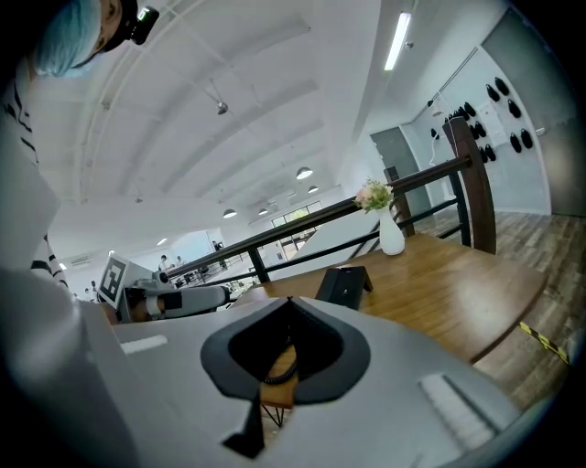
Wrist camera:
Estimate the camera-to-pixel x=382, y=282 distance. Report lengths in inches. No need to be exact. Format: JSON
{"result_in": 15}
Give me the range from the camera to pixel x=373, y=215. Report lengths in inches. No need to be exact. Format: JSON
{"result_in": 84}
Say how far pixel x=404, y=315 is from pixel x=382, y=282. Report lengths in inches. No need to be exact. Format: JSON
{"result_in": 6}
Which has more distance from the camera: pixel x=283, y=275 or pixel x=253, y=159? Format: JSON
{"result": "pixel x=253, y=159"}
